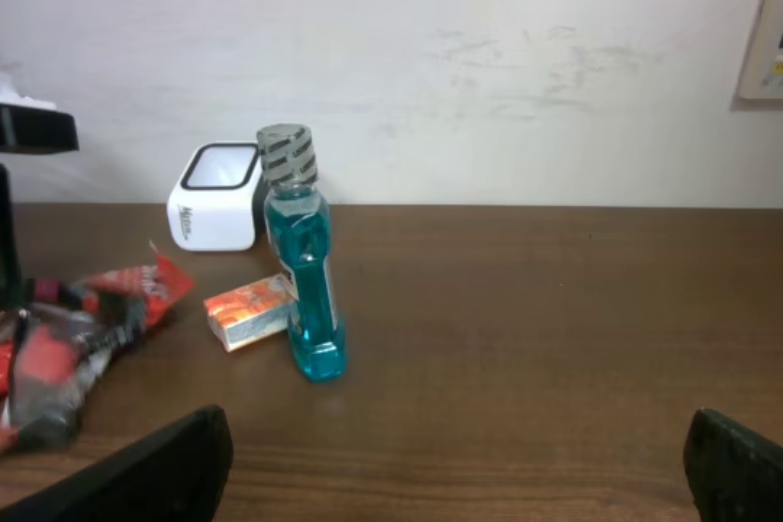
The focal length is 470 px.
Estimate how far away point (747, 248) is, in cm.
52.4
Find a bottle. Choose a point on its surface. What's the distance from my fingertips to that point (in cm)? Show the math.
Where the fingertips would meet: pixel (454, 432), depth ≈ 9.5 cm
Bottle: pixel (296, 209), depth ≈ 27.9 cm
Ahead = object depth − fingertip depth = 27.9 − 9.5 = 18.4 cm
Right of the fingertips ≈ -9.4 cm
Down from the fingertips ≈ -6.5 cm
Total distance = √(ahead² + right² + down²) = √(18.4² + (-9.4)² + (-6.5)²) = 21.7 cm
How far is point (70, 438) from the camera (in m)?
0.297
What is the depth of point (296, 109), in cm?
57.7
